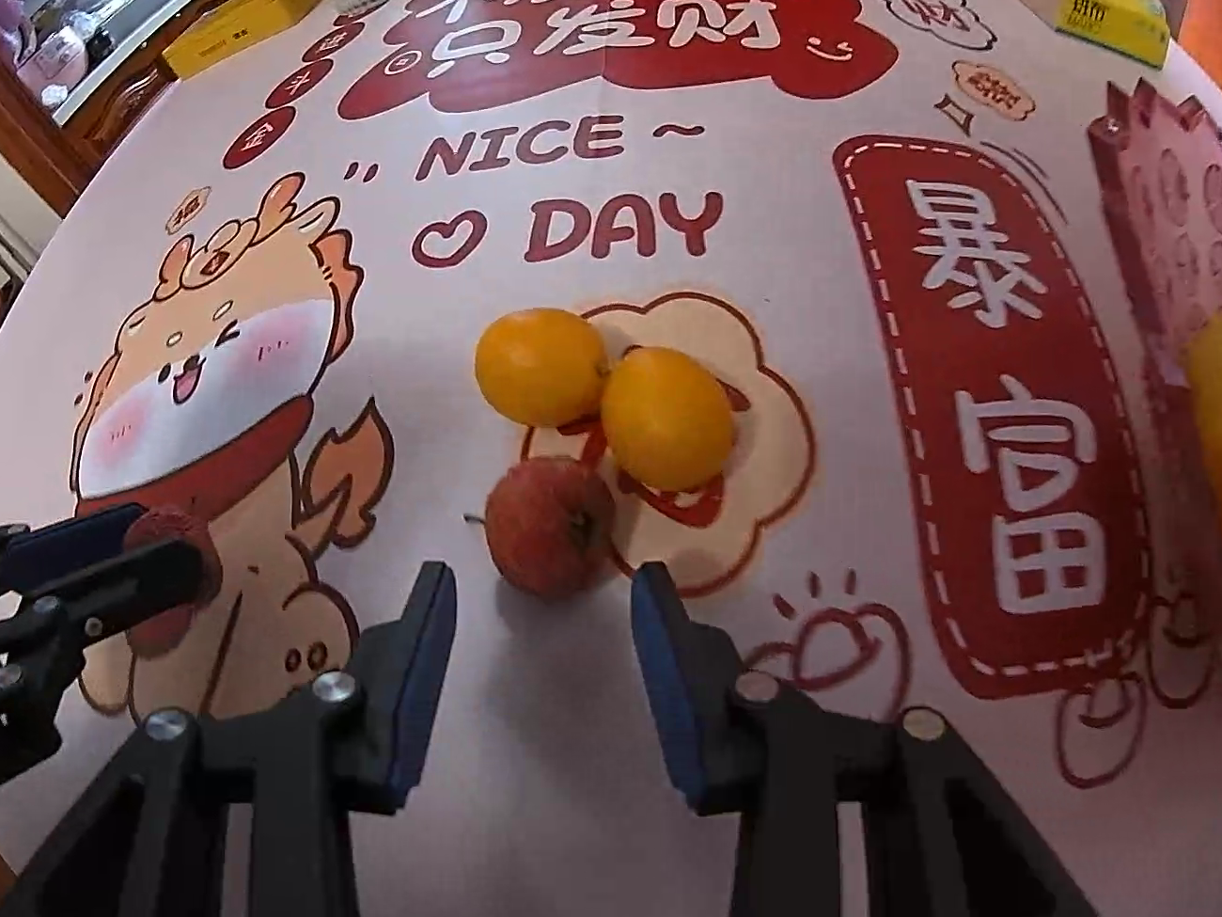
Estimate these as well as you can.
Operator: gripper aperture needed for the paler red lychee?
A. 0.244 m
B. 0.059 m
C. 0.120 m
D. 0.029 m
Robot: D
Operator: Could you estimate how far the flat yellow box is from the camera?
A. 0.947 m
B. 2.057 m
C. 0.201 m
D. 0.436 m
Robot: D
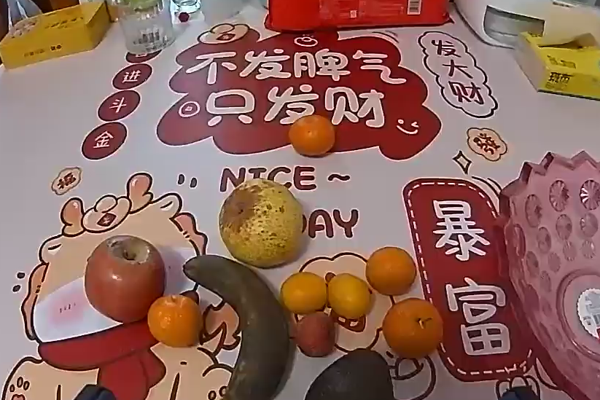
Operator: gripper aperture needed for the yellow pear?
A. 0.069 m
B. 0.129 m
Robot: A
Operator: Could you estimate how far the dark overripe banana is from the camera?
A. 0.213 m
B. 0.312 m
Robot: B
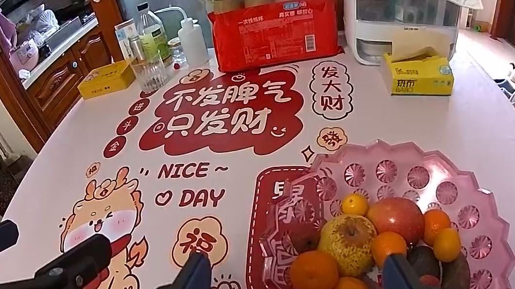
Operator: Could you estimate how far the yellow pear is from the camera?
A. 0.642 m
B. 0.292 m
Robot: B
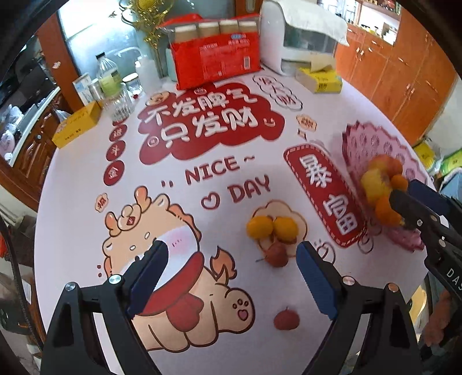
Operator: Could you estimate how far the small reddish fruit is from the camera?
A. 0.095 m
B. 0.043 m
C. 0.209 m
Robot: C
